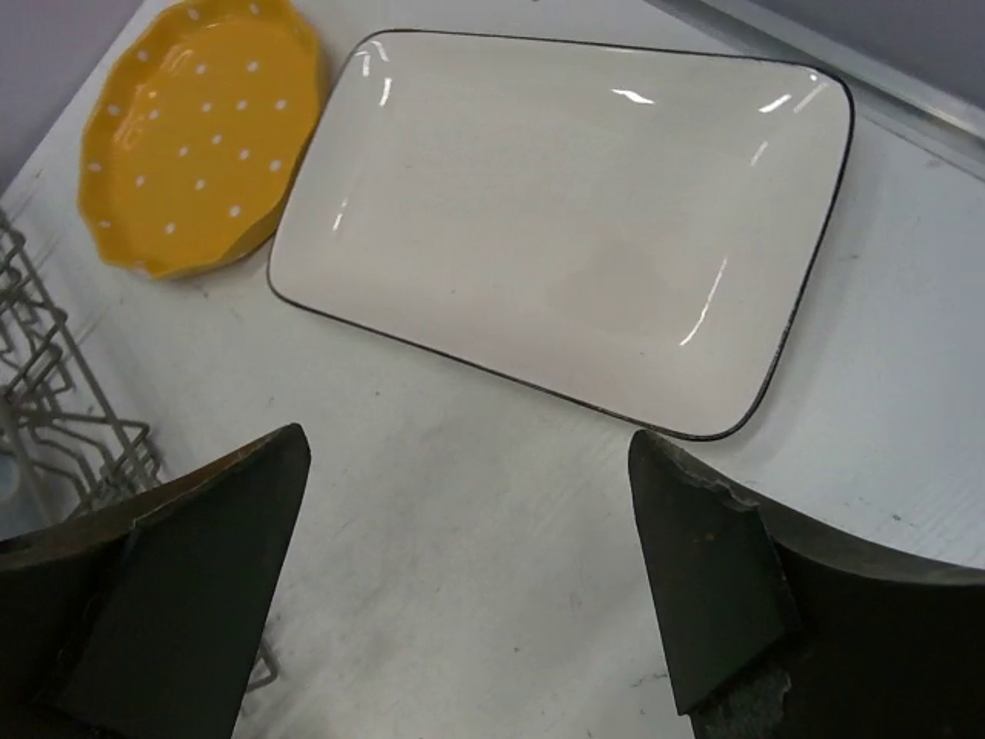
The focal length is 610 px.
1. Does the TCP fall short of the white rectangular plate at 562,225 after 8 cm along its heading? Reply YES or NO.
YES
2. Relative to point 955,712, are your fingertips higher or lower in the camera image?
higher
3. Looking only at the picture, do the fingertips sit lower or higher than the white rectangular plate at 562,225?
lower
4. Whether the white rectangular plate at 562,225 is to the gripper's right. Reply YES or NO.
YES
